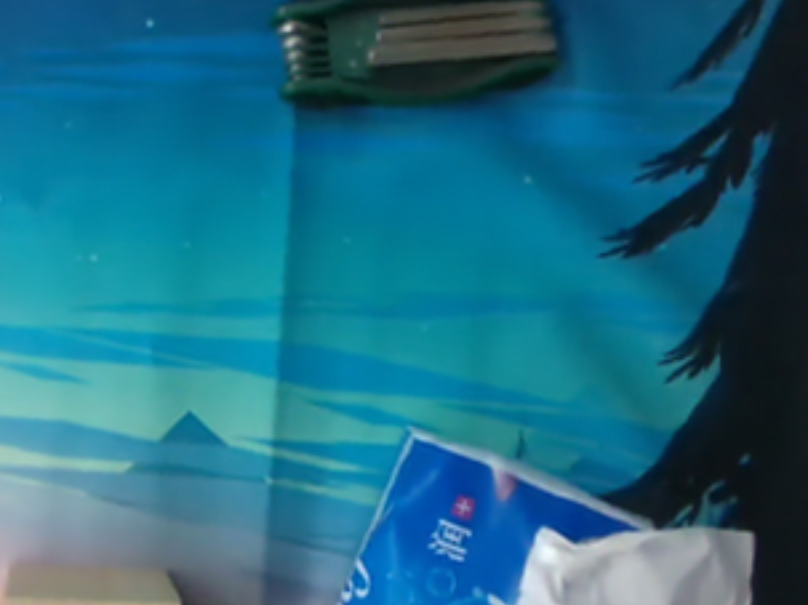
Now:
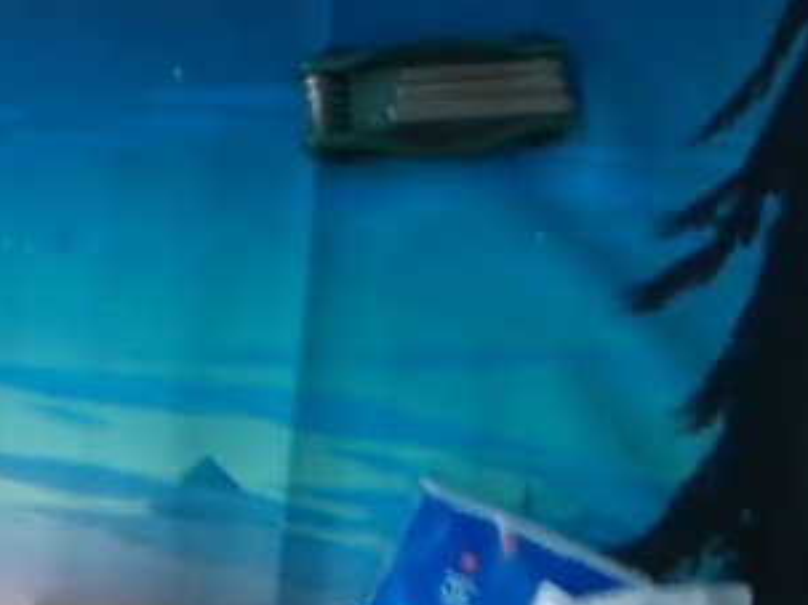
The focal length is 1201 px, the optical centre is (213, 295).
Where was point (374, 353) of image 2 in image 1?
[358, 302]
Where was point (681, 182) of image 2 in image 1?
[667, 122]
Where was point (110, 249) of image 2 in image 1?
[83, 200]
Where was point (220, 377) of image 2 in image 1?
[199, 330]
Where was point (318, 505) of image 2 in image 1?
[305, 458]
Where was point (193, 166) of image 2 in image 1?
[166, 113]
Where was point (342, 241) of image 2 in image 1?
[322, 188]
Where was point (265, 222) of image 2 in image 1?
[242, 170]
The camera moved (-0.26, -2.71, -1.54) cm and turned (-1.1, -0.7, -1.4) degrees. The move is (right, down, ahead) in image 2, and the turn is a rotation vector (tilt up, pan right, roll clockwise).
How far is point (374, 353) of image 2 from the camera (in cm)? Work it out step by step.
Same point in image 1: (358, 302)
Lens distortion: small
Without the rotation = (358, 302) rotated by (1.1, 0.7, 1.4) degrees = (373, 283)
Parallax in y = 283 - 353 = -70 px
Pixels from centre = 283 - 295 = -12 px
Depth = (focal length * move down - pixels from centre * move ahead) / parallax = (1201 * (-2.71) - (-12) * (-1.54)) / (-70) = (-3254.71 - 18.48) / (-70) = -3273.19 / (-70) = 46.8 cm
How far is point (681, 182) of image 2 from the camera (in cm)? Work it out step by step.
Same point in image 1: (667, 122)
Lens distortion: small
Without the rotation = (667, 122) rotated by (1.1, 0.7, 1.4) degrees = (690, 109)
Parallax in y = 109 - 182 = -73 px
Pixels from centre = 109 - 295 = -186 px
Depth = (focal length * move down - pixels from centre * move ahead) / parallax = (1201 * (-2.71) - (-186) * (-1.54)) / (-73) = (-3254.71 - 286.44) / (-73) = -3541.15 / (-73) = 48.5 cm
